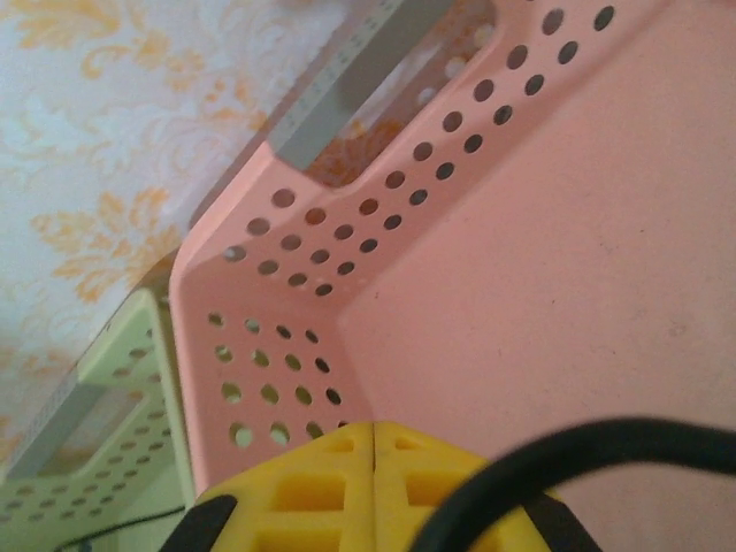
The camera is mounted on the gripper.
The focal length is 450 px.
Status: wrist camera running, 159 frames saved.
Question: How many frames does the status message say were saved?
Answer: The status message says 159 frames were saved.

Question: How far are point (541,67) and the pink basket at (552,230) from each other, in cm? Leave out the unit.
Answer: 5.8

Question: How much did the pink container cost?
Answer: Can't tell from the photo.

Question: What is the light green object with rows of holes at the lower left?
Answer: It is a plastic basket with a grey handle.

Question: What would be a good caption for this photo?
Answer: A yellow gripper reaches into an empty-looking pink basket beside a patterned wall or backdrop.

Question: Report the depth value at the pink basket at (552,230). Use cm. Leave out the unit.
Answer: 16.2

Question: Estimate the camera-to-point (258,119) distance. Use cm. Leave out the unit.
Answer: 16.0

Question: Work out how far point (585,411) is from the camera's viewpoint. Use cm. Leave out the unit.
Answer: 14.1

